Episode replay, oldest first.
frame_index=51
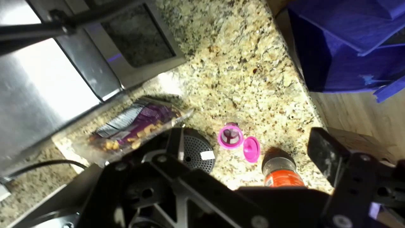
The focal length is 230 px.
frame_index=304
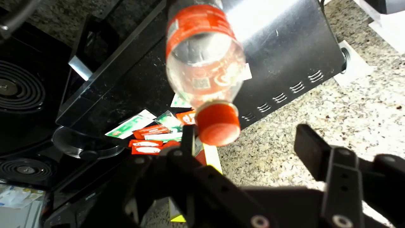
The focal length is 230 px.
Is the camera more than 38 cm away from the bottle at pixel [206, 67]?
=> no
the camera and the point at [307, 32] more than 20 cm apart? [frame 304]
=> yes
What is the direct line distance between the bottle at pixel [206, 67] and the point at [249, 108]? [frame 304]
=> 34.3 cm
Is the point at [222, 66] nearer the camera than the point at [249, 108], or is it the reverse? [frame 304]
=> the point at [222, 66]
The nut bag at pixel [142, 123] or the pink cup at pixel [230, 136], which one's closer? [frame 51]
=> the nut bag
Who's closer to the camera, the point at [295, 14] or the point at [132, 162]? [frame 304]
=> the point at [132, 162]
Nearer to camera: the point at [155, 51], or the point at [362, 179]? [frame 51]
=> the point at [362, 179]
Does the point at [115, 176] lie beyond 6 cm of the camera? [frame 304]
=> yes
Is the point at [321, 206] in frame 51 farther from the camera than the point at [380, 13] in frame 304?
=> no
